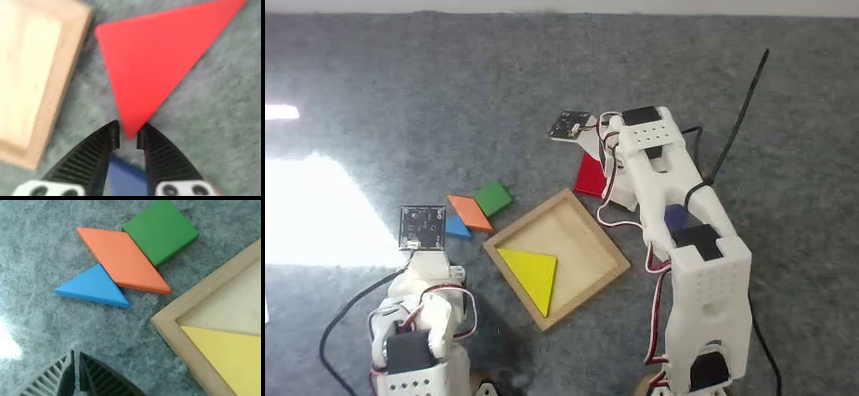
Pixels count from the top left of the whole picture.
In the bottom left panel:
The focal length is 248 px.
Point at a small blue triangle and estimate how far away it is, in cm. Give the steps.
Location: (93, 287)
Edge pixels: (91, 301), (99, 263)
Span in the image = √((99 − 91)² + (301 − 263)²) = 39 px
Physical span ≈ 2.3 cm
Distance = focal length × physical span ÷ span in the image = 248 × 2.3 ÷ 39 = 14.6 cm
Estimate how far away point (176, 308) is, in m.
0.137
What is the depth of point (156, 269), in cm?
14.9
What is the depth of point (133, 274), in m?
0.140
